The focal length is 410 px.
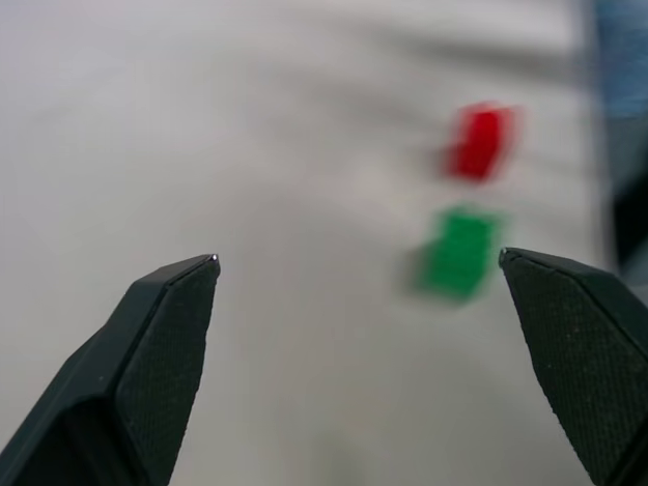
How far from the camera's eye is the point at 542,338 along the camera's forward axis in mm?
84

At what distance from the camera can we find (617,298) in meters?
0.07

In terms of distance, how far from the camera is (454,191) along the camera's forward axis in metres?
0.27

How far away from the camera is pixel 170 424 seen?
0.233ft

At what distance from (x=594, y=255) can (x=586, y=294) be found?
20.3cm

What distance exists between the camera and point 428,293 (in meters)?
0.22

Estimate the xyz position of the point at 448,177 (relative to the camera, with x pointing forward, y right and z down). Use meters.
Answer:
(0.277, 0.084, -0.045)

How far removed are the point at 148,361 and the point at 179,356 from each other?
0.45 inches

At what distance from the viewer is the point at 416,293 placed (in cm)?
21.9

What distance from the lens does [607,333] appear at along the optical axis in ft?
0.21

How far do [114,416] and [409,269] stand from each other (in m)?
0.19

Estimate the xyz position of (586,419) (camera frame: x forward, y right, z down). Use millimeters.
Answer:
(70, 45, 31)

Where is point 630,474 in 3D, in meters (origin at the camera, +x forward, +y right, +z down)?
(0.062, 0.047, 0.035)

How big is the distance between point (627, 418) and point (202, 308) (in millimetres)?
79

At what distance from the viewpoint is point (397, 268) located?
230 mm

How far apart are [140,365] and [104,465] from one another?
0.048 ft

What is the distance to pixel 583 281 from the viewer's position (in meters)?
0.07
